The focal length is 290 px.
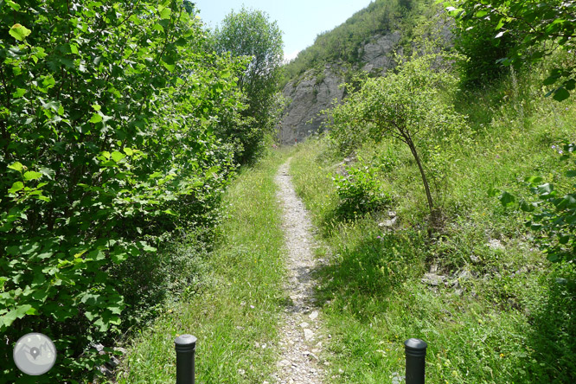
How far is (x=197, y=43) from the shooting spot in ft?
16.6

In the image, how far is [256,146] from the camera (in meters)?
19.6

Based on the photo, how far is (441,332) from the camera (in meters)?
4.00

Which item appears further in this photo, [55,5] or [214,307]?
[214,307]

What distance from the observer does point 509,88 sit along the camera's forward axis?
28.9 ft

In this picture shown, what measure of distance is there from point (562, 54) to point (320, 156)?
1135 cm

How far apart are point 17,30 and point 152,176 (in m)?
1.41

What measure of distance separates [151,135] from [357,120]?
469cm

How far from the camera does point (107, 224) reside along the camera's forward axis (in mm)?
3086

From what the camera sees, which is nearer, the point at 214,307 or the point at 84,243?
the point at 84,243

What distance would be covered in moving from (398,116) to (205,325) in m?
5.72

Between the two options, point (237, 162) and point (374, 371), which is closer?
point (374, 371)

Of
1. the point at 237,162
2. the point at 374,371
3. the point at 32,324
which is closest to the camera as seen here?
the point at 32,324

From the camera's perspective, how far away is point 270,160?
2227 centimetres

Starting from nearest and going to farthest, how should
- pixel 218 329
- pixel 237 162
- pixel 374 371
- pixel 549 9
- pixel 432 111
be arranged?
pixel 549 9 < pixel 374 371 < pixel 218 329 < pixel 432 111 < pixel 237 162

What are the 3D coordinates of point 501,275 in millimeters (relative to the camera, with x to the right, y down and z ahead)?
(3079, 1205, 4246)

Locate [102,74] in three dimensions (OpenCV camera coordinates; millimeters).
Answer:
(-2076, -1312, 3291)

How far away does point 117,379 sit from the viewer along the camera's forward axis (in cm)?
348

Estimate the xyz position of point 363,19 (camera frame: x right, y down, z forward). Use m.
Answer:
(10.58, -24.11, 41.09)

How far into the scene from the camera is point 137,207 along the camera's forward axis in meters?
2.95

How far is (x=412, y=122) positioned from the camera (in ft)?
21.9

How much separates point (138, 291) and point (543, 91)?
1047 centimetres

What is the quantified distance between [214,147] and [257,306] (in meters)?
3.04
